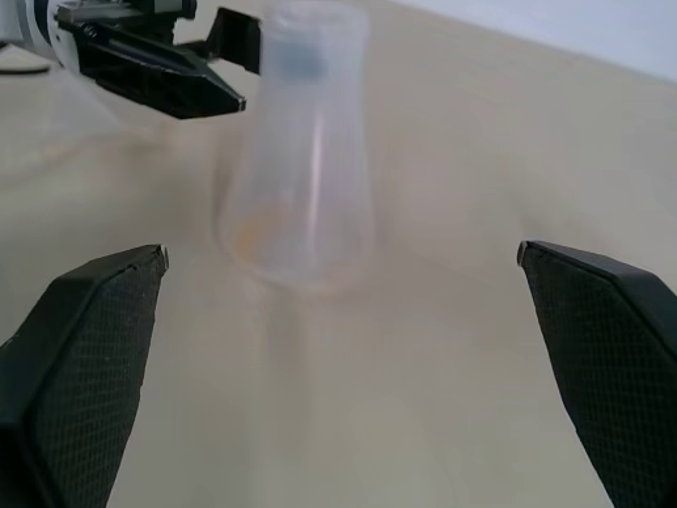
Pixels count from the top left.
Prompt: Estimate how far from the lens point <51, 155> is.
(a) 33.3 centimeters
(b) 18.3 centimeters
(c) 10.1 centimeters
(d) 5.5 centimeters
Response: a

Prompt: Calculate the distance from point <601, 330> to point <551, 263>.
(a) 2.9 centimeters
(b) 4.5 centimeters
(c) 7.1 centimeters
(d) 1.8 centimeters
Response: d

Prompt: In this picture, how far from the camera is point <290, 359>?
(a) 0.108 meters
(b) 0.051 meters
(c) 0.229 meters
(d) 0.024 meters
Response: c

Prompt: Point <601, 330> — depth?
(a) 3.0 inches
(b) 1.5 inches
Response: a

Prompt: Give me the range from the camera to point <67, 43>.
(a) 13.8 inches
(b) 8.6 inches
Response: b

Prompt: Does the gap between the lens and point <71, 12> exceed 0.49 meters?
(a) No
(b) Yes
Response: a

